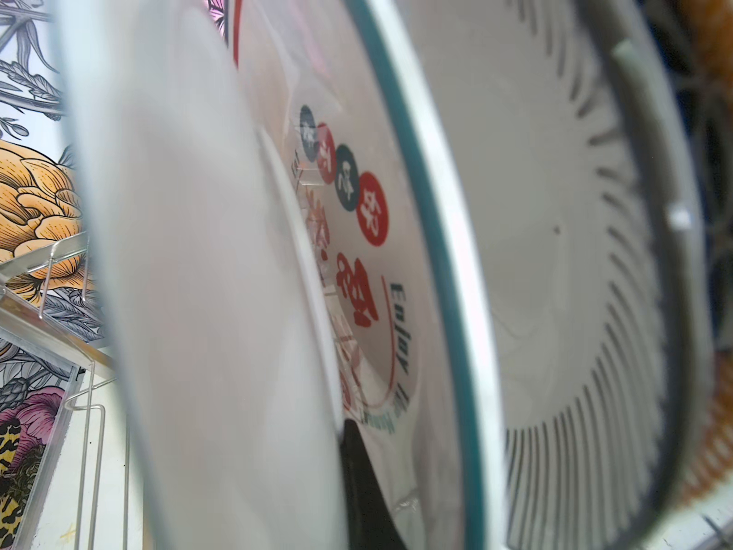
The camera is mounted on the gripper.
Between the surface at (339,430) and the surface at (103,449), the nearer to the camera turns out to be the surface at (339,430).
The depth of the surface at (16,173) is 29.3 cm.
The straight-line distance between the surface at (103,495) and the surface at (34,91) is 45.7 cm.
The z-distance from the camera to the surface at (34,91) is 25.0 cm.
Looking through the camera, the surface at (128,499) is about 37.5 cm away.
Between the surface at (339,430) and the surface at (16,173), the distance is 46.2 cm.
From the lens, the surface at (1,246) is about 34.6 cm away.
